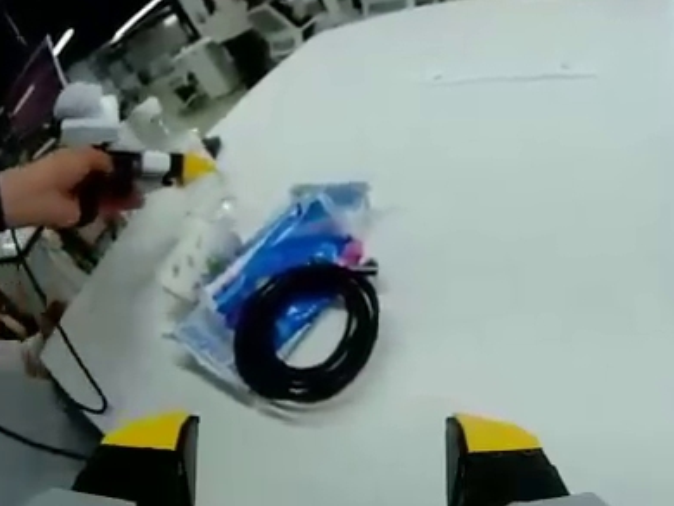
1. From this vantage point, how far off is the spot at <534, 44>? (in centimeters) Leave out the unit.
47.8
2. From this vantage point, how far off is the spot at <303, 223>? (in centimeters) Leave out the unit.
31.3
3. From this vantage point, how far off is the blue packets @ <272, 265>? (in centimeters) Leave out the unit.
30.5
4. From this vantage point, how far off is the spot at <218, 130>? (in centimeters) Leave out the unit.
73.1
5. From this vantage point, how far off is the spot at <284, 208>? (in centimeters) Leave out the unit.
41.6
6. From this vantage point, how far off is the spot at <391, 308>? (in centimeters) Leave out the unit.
27.0
